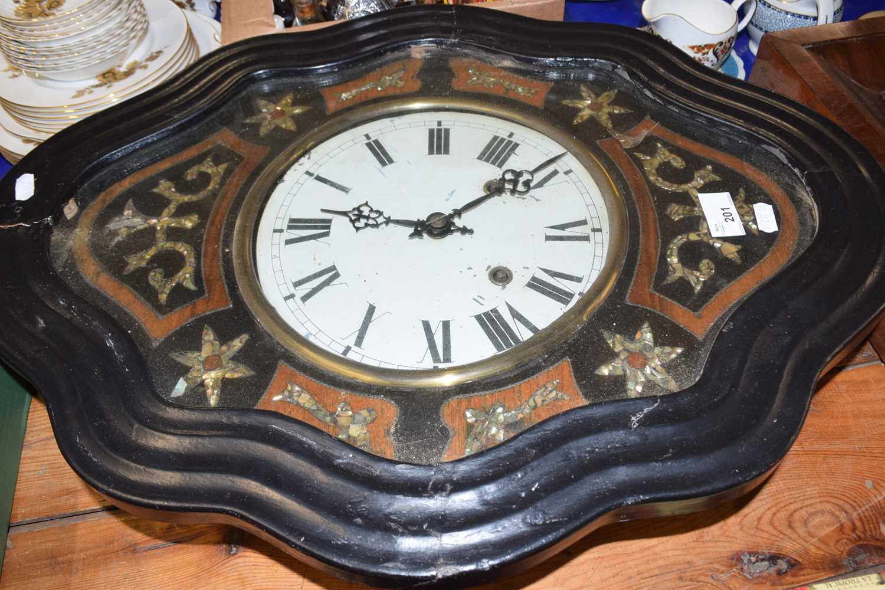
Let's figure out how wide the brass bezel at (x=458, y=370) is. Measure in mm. 255 mm.
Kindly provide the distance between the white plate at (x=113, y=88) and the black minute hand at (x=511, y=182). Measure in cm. 38 cm.
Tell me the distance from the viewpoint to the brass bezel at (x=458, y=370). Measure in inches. 30 in.
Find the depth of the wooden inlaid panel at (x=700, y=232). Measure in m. 0.82 m.
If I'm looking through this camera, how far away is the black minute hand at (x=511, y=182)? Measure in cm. 87 cm.
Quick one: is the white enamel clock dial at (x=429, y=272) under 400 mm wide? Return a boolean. True
